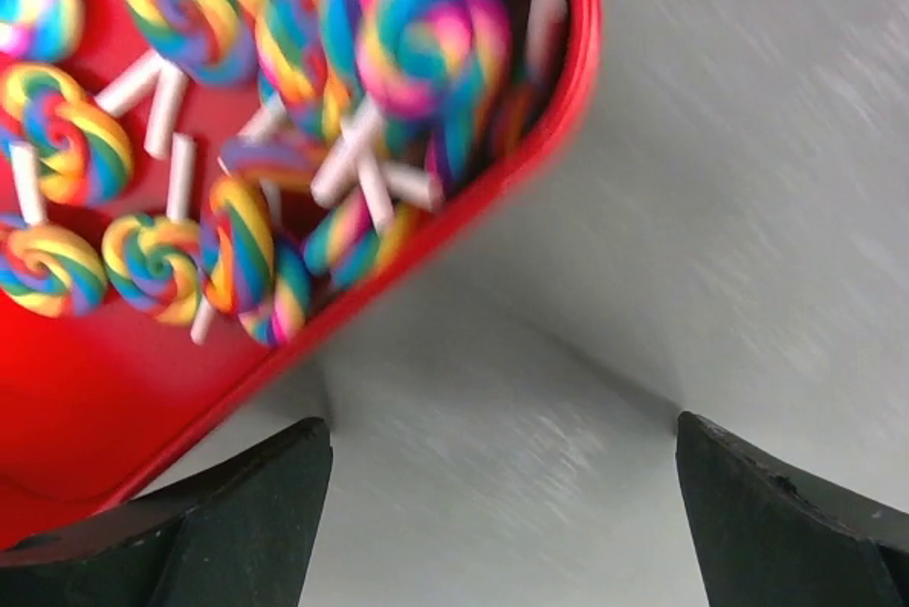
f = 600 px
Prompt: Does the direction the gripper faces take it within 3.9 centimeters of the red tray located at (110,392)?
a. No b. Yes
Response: a

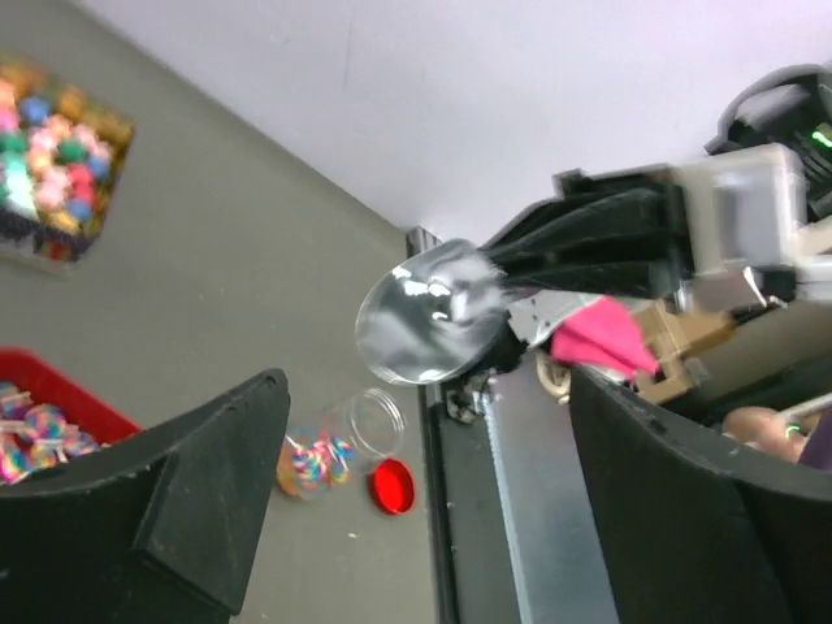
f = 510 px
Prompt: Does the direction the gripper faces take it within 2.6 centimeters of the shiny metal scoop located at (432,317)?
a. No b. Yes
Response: a

